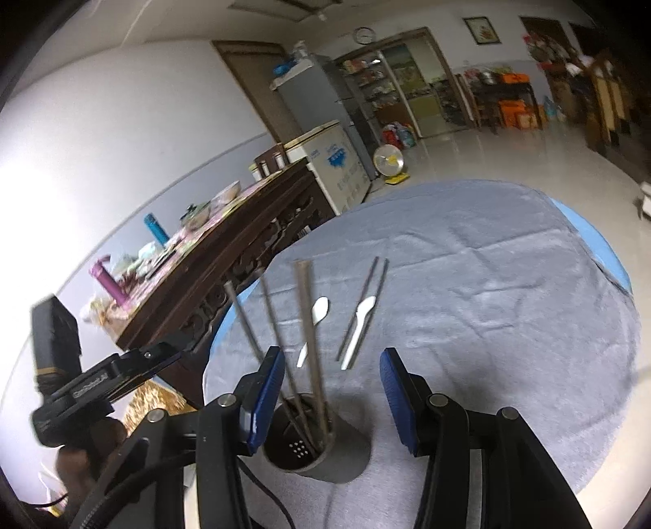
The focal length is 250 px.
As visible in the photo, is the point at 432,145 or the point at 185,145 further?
the point at 432,145

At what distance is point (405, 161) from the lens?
2.95m

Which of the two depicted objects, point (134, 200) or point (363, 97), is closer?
point (134, 200)

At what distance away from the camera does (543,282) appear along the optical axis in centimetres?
25.9

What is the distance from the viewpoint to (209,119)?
1555 millimetres

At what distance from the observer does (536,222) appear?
13.23 inches

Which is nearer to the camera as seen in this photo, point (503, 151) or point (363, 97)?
point (503, 151)

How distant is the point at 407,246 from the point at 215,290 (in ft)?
1.57

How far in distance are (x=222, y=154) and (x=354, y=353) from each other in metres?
1.99

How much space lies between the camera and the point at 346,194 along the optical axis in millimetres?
2099

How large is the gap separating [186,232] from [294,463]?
98.9 centimetres

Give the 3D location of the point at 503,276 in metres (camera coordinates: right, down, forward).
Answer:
(0.258, -0.015, 0.307)

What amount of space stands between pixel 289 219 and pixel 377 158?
6.439 feet

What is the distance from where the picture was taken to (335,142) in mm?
2044

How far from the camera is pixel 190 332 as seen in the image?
52.8 cm

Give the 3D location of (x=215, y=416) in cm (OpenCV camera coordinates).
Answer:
(-3.8, 4.3, 6.9)

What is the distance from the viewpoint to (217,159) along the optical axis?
1.64m

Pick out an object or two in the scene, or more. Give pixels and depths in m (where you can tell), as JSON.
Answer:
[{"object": "holder", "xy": [325, 460], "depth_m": 0.163}, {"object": "white chest freezer", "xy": [329, 158], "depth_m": 1.896}, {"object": "standing chopsticks", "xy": [305, 318]}, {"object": "fan", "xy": [388, 160], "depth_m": 2.353}]
